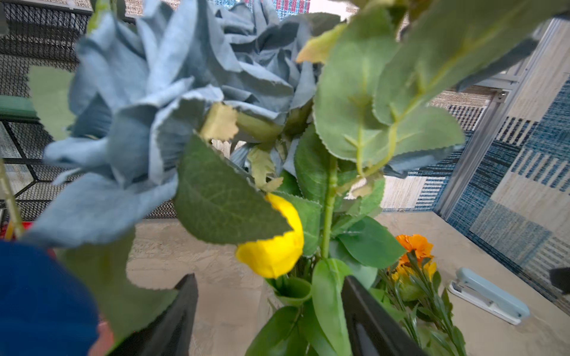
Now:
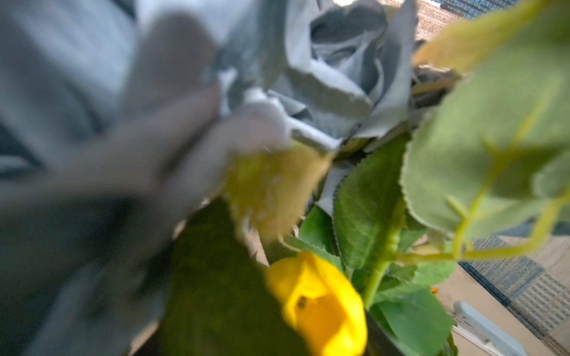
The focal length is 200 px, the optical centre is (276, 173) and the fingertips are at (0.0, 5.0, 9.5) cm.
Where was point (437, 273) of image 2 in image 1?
[373, 203]
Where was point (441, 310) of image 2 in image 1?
[394, 242]
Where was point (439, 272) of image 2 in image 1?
[374, 202]
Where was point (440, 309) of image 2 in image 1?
[393, 241]
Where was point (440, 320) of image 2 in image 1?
[393, 248]
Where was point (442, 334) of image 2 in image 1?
[394, 257]
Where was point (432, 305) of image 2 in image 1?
[386, 238]
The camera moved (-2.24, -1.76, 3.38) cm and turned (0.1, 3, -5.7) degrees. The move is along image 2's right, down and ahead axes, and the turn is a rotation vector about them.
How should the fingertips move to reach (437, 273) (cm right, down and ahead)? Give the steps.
Same point in image 1: (373, 203)
Lens distortion: small
With the camera's turn undone = (373, 203) rotated by (-0.1, -3, 5.7) degrees = (357, 211)
Parallax in x = 357 − 437 = -80 px
Pixels from centre = 357 − 276 = 81 px
Depth = (focal length × move right − pixels from centre × move ahead) / parallax = (200 × (-2.24) − 81 × 3.38) / (-80) = (-448 − 273.78) / (-80) = -721.78 / (-80) = 9.0 cm
Right of the camera ≈ 7.3 cm
Down from the camera ≈ 4.3 cm
From the fingertips = (right, down, depth) − fingertips = (7.3, 4.3, 9.0) − (0.0, 5.0, 9.5) = (7.3, -0.7, -0.5) cm
If I closed now, would that point be between the fingertips? no
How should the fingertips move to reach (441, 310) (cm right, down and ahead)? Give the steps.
Same point in image 1: (394, 242)
Lens distortion: small
With the camera's turn undone = (394, 242) rotated by (-0.1, -3, 5.7) degrees = (373, 251)
Parallax in x = 373 − 441 = -68 px
Pixels from centre = 373 − 276 = 97 px
Depth = (focal length × move right − pixels from centre × move ahead) / parallax = (200 × (-2.24) − 97 × 3.38) / (-68) = (-448 − 327.86) / (-68) = -775.86 / (-68) = 11.4 cm
Right of the camera ≈ 9.5 cm
Down from the camera ≈ 7.4 cm
From the fingertips = (right, down, depth) − fingertips = (9.5, 7.4, 11.4) − (0.0, 5.0, 9.5) = (9.5, 2.4, 1.9) cm
If I closed now, would that point be between the fingertips? no
